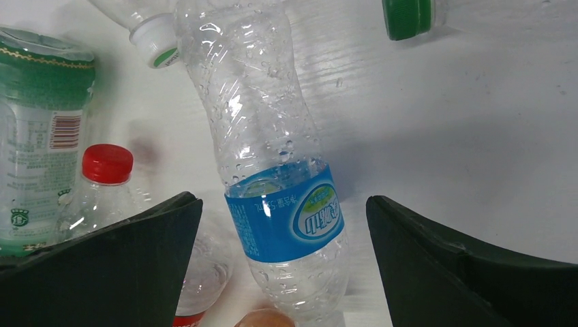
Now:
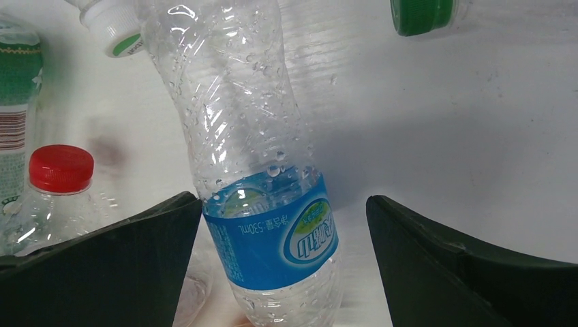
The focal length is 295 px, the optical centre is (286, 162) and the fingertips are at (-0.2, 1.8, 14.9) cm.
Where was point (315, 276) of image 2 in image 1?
[321, 251]
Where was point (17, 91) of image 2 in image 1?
[75, 99]
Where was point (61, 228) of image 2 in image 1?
[103, 219]
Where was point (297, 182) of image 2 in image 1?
[305, 167]
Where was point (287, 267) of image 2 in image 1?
[297, 242]
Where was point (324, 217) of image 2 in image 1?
[329, 200]
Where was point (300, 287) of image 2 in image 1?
[307, 261]
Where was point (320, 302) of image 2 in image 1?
[327, 276]
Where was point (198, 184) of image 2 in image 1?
[221, 170]
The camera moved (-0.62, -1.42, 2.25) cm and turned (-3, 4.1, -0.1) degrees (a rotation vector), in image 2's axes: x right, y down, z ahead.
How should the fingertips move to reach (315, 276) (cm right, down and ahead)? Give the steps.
In image 1: (321, 251)
Lens distortion: small
Corrected for the turn = (321, 251) rotated by (3, -4.1, 0.1) degrees = (299, 234)
Parallax in y = 234 - 276 = -42 px
Pixels from centre = 234 - 162 = 72 px
Depth = (focal length × move down - pixels from centre × move ahead) / parallax = (295 × (-1.42) - 72 × 2.25) / (-42) = (-418.9 - 162) / (-42) = -580.9 / (-42) = 13.8 cm
Right of the camera = (x - centre x) × depth / focal length = (315 - 286) × 13.8 / 295 = 1.4 cm
Down from the camera = (y - centre y) × depth / focal length = (276 - 162) × 13.8 / 295 = 5.3 cm
From the fingertips = (right, down, depth) - fingertips = (1.4, 5.3, 13.8) - (-0.2, 1.8, 14.9) = (1.6, 3.5, -1.1) cm
Between the fingers? maybe
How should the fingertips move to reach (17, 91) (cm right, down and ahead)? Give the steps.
In image 1: (75, 99)
Lens distortion: small
Corrected for the turn = (75, 99) rotated by (3, -4.1, 0.1) degrees = (38, 78)
Parallax in x = 38 - 17 = 21 px
Pixels from centre = 38 - 286 = -248 px
Depth = (focal length × move right - pixels from centre × move ahead) / parallax = (295 × (-0.62) - (-248) × 2.25) / 21 = (-182.9 - (-558)) / 21 = 375.1 / 21 = 17.9 cm
Right of the camera ≈ -16.6 cm
Down from the camera ≈ -4.3 cm
From the fingertips = (right, down, depth) - fingertips = (-16.6, -4.3, 17.9) - (-0.2, 1.8, 14.9) = (-16.4, -6.1, 3.0) cm
Between the fingers? no
